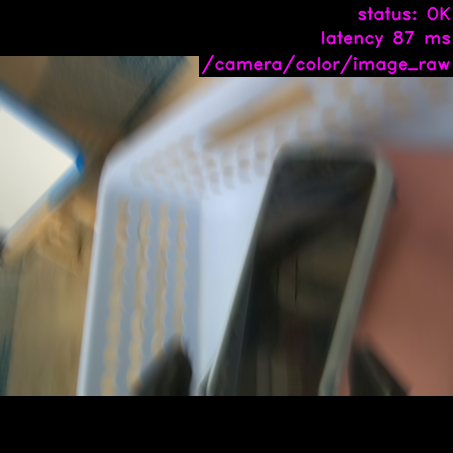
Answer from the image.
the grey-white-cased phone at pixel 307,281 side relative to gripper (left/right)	right
